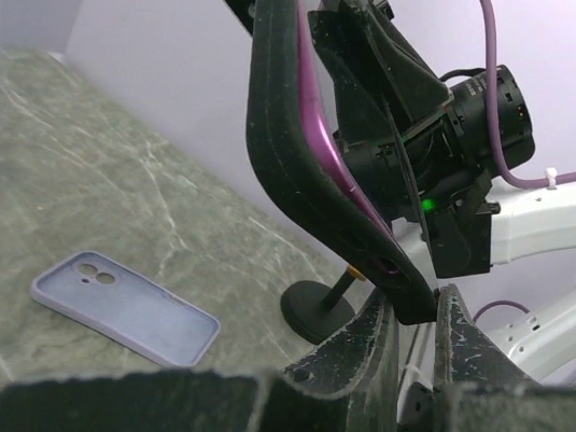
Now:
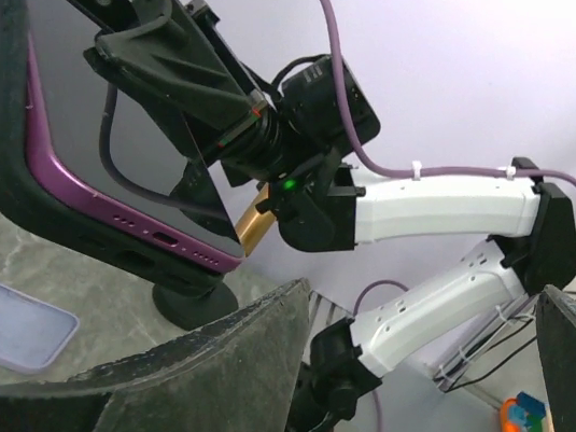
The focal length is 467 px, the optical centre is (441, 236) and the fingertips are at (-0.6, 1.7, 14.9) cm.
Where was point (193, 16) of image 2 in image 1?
[376, 8]
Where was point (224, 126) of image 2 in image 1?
[418, 116]
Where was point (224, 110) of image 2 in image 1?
[426, 96]
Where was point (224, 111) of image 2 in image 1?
[426, 97]
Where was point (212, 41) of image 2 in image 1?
[394, 34]
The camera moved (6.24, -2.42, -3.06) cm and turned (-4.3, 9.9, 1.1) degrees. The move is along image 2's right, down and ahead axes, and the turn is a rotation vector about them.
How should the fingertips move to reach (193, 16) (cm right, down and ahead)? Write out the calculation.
In image 1: (376, 8)
Lens distortion: small
With the camera's turn undone = (376, 8) rotated by (4.3, -9.9, -1.1) degrees = (281, -46)
Parallax in x = 281 - 193 = 88 px
Pixels from centre = 281 - 441 = -160 px
Depth = (focal length · move right - pixels from centre · move ahead) / parallax = (467 · 6.24 - (-160) · (-3.06)) / 88 = (2914.08 - 489.6) / 88 = 2424.48 / 88 = 27.6 cm
Right of the camera ≈ -14.9 cm
Down from the camera ≈ -13.1 cm
From the fingertips = (right, down, depth) - fingertips = (-14.9, -13.1, 27.6) - (-0.6, 1.7, 14.9) = (-14.3, -14.8, 12.7) cm
Between the fingers? no
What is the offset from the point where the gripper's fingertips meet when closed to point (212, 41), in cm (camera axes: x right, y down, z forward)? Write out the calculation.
In image 1: (394, 34)
Lens distortion: small
With the camera's turn undone = (394, 34) rotated by (4.3, -9.9, -1.1) degrees = (302, -15)
Parallax in x = 302 - 212 = 90 px
Pixels from centre = 302 - 441 = -139 px
Depth = (focal length · move right - pixels from centre · move ahead) / parallax = (467 · 6.24 - (-139) · (-3.06)) / 90 = (2914.08 - 425.34) / 90 = 2488.74 / 90 = 27.7 cm
Right of the camera ≈ -13.7 cm
Down from the camera ≈ -11.7 cm
From the fingertips = (right, down, depth) - fingertips = (-13.7, -11.7, 27.7) - (-0.6, 1.7, 14.9) = (-13.1, -13.4, 12.8) cm
Between the fingers? no
